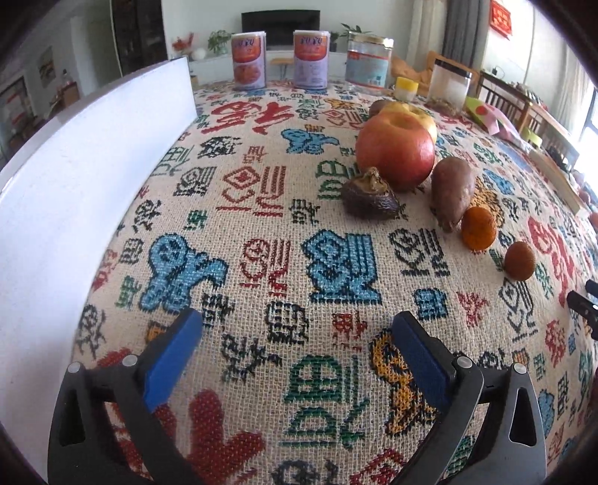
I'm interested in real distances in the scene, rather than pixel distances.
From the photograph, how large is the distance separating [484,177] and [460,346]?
0.742 ft

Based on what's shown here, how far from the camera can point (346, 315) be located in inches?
4.52

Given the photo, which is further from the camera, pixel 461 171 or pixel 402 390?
pixel 461 171

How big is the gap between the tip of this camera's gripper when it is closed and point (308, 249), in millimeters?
36

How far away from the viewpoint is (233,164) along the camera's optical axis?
0.195m

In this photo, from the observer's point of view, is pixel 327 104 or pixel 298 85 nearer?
pixel 327 104

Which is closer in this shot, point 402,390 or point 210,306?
point 402,390

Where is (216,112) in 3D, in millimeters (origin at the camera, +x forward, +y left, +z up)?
(283, 116, 197)

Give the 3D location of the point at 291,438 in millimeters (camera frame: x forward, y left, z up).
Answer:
(78, 2, -86)

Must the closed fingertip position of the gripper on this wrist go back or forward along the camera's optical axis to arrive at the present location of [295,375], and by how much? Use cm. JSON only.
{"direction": "back", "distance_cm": 3.4}

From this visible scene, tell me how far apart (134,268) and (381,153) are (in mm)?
189

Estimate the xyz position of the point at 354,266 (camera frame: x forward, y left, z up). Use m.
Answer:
(0.133, -0.035, -0.011)

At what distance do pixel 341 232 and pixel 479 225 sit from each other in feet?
0.339

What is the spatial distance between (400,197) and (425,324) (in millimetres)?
104

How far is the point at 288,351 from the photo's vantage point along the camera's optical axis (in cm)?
10.4

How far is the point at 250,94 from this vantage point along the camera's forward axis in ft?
1.081

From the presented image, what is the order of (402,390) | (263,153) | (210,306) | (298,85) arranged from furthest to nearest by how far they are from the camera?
1. (298,85)
2. (263,153)
3. (210,306)
4. (402,390)

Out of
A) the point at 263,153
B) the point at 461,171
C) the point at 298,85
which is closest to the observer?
the point at 461,171

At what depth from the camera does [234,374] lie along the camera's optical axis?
96mm

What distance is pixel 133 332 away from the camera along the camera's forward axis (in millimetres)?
103

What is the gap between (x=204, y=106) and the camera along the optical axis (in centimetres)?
30.5

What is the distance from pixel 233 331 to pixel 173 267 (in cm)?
5.8

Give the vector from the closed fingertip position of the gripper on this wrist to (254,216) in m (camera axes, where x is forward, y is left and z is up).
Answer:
(0.025, 0.028, 0.055)

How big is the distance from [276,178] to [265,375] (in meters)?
0.144

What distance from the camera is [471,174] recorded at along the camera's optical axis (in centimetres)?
14.3

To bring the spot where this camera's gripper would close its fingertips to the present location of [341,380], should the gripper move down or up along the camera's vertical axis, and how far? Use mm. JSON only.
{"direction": "down", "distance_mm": 29}

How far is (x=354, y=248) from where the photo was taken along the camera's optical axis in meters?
0.140
